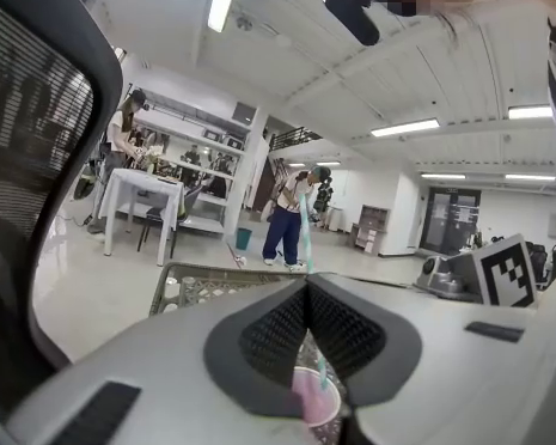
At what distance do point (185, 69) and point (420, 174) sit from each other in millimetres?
6046

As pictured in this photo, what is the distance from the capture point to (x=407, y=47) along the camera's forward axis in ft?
3.22

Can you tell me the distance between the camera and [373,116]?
263.0cm

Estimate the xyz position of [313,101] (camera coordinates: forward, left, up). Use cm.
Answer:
(274.1, -61.9, 218.1)

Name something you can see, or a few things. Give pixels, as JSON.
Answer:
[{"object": "white table", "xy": [140, 191]}]

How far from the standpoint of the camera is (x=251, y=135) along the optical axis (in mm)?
2625

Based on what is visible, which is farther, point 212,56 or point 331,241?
point 331,241

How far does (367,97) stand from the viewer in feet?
7.15

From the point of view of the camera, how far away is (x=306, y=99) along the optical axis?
262.2cm

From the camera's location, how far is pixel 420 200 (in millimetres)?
4379

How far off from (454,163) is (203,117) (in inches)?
216.68

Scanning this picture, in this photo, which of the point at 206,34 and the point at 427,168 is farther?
the point at 427,168

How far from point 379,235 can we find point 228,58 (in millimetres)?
4733

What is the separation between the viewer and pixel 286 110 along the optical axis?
2.98m

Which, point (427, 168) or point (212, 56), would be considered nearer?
point (212, 56)

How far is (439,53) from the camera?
0.89 meters

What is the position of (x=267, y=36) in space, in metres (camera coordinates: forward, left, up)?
(1.471, 0.195, 2.183)

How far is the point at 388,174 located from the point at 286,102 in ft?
9.90
